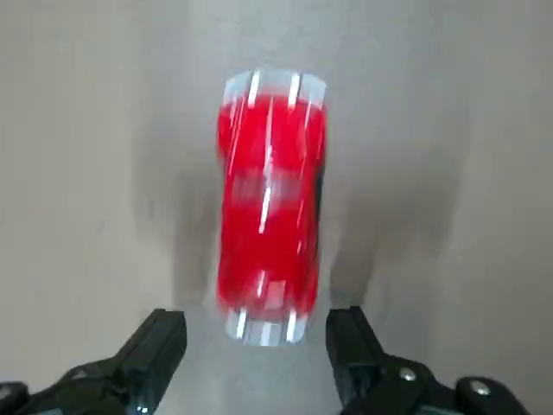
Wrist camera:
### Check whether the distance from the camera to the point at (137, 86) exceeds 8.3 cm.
yes

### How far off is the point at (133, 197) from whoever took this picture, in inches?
Roughly 6.5 in from the viewpoint.

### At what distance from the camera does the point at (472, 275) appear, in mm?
Approximately 161 mm.

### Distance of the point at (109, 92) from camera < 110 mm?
no

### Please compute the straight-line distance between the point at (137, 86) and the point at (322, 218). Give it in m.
Around 0.107 m.

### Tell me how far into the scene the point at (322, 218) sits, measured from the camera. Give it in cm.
Looks like 16.1 cm.

